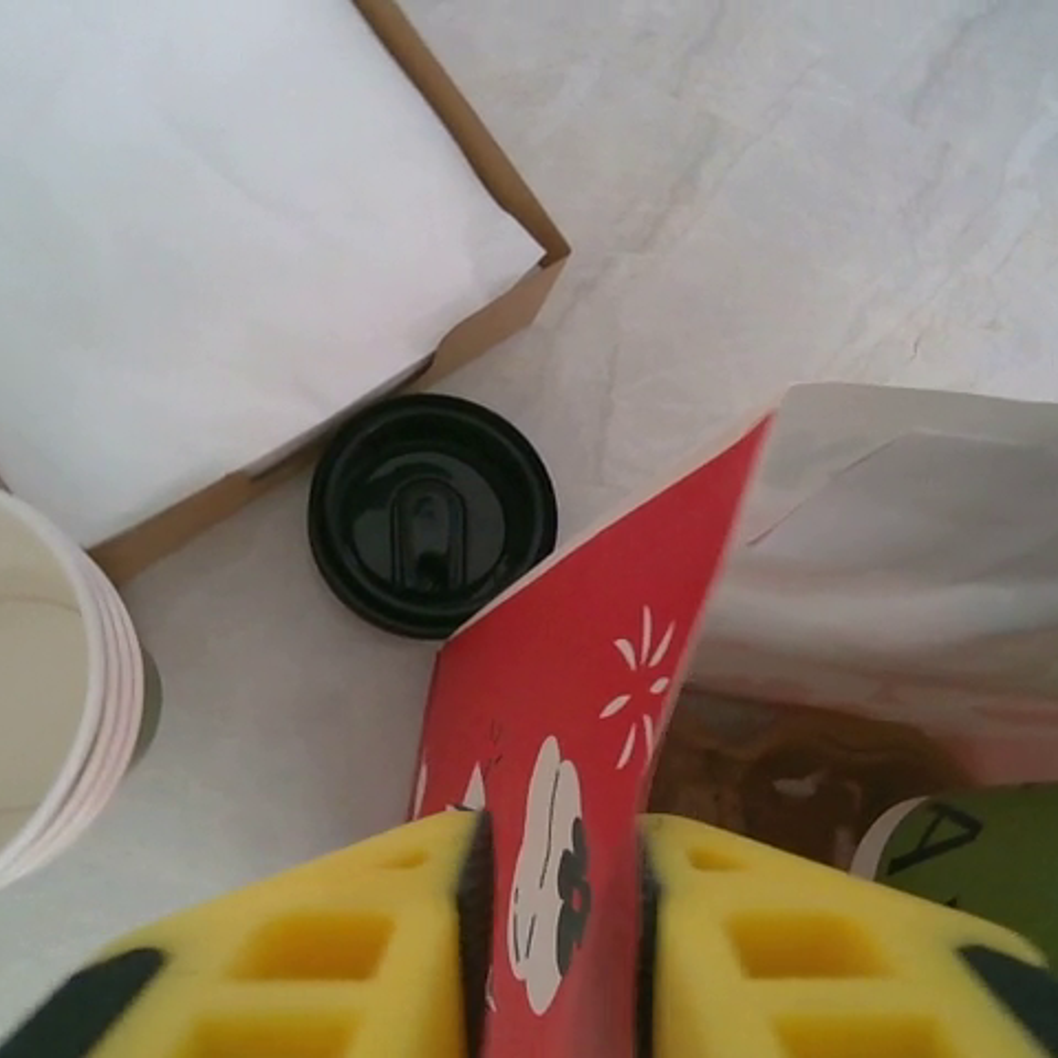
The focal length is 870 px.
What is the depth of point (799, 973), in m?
0.072
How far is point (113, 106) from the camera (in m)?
0.304
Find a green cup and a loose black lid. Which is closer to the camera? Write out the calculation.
Green cup: pixel (1037, 882), depth: about 17.2 cm
Loose black lid: pixel (435, 514), depth: about 32.5 cm
Depths: 17.2 < 32.5
Closer to the camera: green cup
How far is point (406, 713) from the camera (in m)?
0.327
